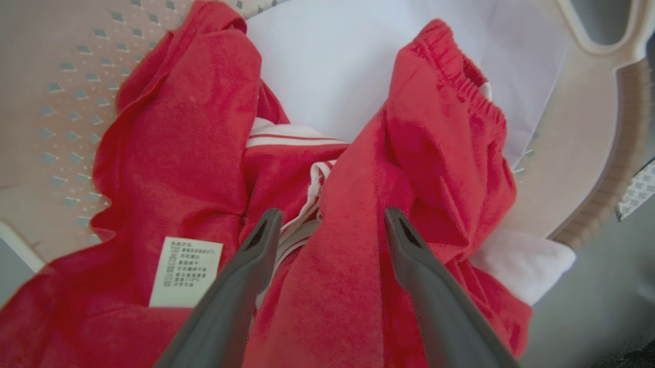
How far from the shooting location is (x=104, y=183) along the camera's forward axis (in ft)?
0.535

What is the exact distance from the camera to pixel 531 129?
5.76 inches

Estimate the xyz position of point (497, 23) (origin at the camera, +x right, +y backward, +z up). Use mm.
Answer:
(99, -140, 101)

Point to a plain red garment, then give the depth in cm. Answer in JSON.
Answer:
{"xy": [179, 153], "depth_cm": 15.5}

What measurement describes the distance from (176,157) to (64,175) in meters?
0.067

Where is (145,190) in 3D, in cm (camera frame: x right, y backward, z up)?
(-11.4, -15.3, 0.3)

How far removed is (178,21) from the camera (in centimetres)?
15.9

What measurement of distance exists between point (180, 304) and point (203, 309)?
7.1cm

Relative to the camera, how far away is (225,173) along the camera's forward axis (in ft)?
0.500

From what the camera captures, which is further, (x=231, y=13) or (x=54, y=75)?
(x=231, y=13)

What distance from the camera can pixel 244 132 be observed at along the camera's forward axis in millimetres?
158

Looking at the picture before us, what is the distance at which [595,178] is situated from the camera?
0.381 ft

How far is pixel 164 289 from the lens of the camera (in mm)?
117

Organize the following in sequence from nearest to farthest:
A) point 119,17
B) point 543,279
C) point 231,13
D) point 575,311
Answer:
point 543,279
point 119,17
point 231,13
point 575,311

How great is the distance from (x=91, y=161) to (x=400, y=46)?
0.753ft

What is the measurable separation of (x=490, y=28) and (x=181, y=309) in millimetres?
230

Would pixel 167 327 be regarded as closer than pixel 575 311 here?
Yes

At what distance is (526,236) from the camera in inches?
4.79
